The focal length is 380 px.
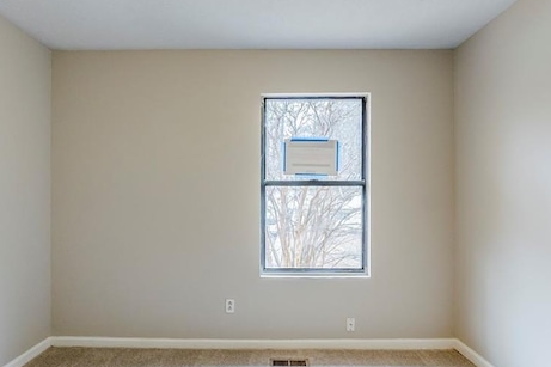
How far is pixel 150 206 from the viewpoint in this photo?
324 centimetres

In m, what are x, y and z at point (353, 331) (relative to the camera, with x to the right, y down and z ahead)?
(0.66, 1.26, 3.25)

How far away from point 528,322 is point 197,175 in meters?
2.56

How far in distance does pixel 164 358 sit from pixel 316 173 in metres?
1.96

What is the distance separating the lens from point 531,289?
7.93ft

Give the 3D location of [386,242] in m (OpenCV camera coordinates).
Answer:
(0.94, 0.50, 3.30)

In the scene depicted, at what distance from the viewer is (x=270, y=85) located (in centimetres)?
330

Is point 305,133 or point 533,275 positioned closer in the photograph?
point 533,275

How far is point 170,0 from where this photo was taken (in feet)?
8.02

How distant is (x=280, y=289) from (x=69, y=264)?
72.0 inches

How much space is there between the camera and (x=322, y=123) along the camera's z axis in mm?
3435

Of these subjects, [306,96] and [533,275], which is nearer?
[533,275]

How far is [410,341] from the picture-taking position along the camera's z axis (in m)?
3.25

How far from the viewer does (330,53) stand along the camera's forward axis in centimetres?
333

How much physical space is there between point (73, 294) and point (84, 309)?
16 centimetres

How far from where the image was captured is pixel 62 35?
2955 mm

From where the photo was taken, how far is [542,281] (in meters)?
2.33

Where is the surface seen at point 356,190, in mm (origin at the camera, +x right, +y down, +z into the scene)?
(708, 67, 3400)

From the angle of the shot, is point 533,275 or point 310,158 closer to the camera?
point 533,275

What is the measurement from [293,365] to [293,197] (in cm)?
136

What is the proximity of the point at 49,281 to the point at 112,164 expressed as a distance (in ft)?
3.78
